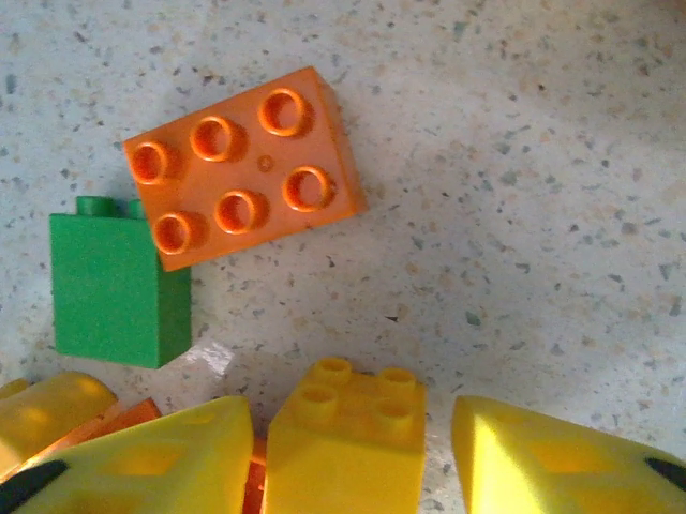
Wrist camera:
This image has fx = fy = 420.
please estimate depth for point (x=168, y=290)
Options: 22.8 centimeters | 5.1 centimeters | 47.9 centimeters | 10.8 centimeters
10.8 centimeters
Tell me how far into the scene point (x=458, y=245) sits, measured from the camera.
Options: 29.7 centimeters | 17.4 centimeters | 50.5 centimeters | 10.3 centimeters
10.3 centimeters
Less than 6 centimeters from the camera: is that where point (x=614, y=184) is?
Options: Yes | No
No
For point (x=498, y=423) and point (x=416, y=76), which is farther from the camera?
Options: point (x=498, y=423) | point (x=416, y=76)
point (x=416, y=76)
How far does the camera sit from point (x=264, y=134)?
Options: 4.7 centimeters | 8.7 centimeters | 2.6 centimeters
8.7 centimeters
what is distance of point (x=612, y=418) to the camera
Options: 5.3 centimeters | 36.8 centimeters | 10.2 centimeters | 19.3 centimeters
10.2 centimeters
